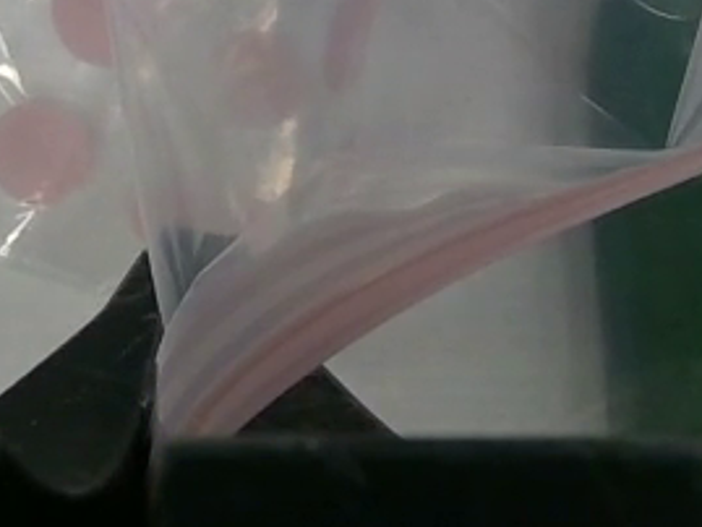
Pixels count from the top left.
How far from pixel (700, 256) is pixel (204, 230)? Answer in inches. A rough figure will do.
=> Roughly 5 in.
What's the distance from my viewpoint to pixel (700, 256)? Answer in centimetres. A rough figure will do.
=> Roughly 24 cm.
